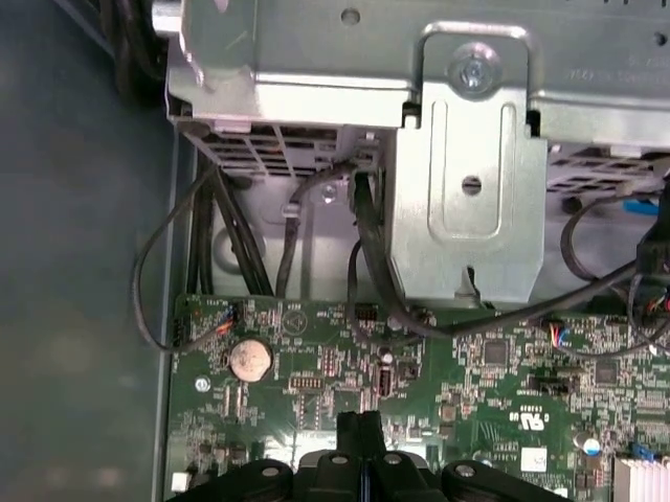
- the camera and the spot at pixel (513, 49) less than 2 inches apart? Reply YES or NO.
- NO
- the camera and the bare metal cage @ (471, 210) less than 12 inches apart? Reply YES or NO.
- YES
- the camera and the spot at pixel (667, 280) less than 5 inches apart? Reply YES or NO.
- NO
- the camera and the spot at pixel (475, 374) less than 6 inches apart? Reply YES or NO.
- NO
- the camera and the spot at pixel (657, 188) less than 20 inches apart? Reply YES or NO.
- YES
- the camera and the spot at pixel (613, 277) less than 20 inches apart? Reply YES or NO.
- YES
